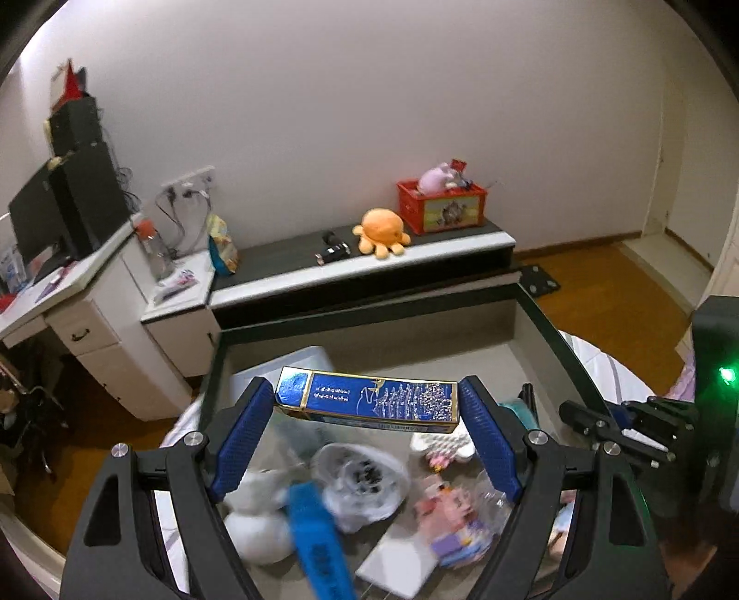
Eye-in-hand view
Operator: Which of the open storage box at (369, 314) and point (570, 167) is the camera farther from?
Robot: Point (570, 167)
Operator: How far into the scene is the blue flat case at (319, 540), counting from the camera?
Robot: 12.0 centimeters
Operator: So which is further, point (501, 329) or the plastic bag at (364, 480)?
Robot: Point (501, 329)
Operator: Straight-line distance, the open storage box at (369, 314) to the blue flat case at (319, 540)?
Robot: 17.7 centimeters
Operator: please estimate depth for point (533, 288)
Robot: 135.1 centimeters
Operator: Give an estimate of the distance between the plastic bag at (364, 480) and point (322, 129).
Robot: 112.4 centimeters
